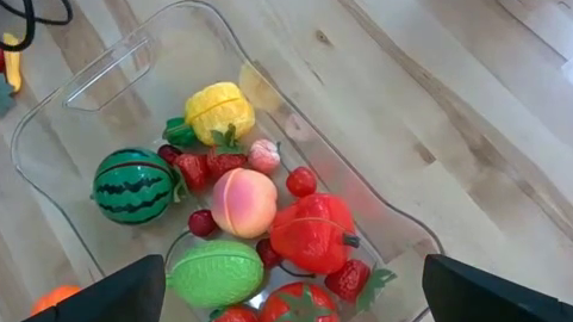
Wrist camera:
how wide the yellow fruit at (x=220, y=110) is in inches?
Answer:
2.0 inches
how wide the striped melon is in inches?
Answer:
2.4 inches
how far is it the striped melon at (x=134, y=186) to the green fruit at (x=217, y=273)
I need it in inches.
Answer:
3.6 inches
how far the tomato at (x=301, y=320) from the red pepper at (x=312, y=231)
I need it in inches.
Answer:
2.4 inches
